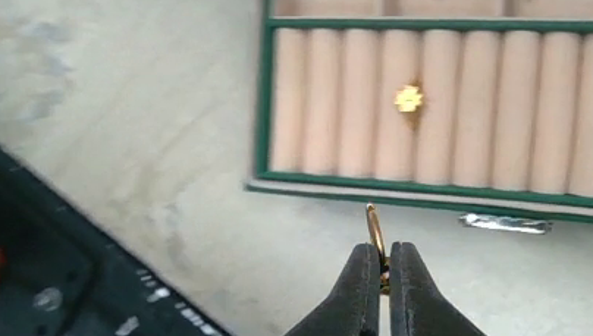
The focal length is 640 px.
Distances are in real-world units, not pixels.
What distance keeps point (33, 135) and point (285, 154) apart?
20.1 cm

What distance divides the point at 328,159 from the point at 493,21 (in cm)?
8.8

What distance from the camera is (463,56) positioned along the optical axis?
0.250 m

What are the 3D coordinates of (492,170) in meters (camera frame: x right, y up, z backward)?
(0.078, -0.001, -0.246)

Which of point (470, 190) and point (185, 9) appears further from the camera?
point (185, 9)

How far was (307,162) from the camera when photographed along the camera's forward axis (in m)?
0.276

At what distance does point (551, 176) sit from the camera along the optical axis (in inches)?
9.25

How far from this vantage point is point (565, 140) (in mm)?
233

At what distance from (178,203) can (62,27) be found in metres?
0.127

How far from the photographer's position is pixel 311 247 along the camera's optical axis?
33.8cm

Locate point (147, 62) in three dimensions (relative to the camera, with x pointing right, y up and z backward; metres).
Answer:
(-0.081, 0.059, -0.375)

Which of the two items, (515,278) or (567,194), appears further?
(515,278)

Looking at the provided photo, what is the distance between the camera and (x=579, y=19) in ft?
0.743

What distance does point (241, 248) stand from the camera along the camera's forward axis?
1.165 ft

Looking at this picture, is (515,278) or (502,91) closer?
(502,91)

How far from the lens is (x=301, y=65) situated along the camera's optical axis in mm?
277

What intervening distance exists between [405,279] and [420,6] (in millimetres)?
181
